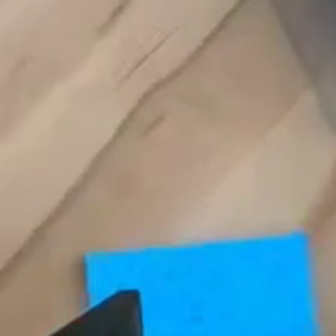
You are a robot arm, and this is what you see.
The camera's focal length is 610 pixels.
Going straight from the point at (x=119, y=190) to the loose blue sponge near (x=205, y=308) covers 67mm.
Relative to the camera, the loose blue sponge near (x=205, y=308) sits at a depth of 272mm.
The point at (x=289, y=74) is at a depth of 317mm.
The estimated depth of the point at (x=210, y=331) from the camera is 270mm.
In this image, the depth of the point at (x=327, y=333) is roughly 297mm.
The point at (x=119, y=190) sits 284mm from the camera.
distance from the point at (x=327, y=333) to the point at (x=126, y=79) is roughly 159mm
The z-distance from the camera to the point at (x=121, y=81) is 293mm.
